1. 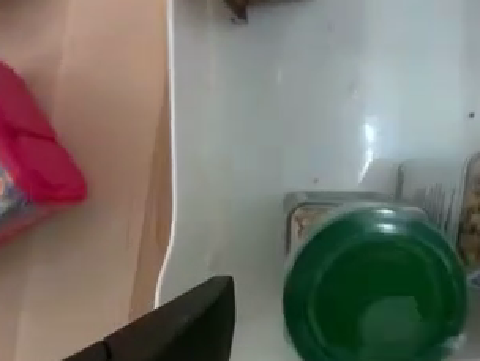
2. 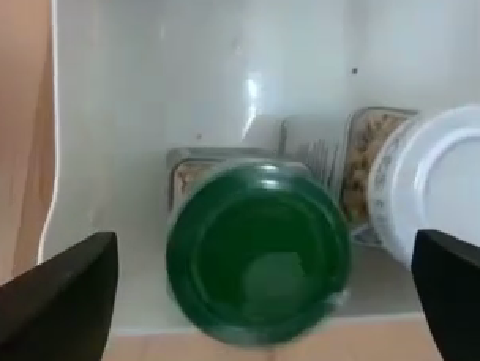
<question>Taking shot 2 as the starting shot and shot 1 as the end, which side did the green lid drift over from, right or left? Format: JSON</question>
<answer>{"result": "left"}</answer>
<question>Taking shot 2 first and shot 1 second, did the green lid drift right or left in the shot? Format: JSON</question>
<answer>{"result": "right"}</answer>
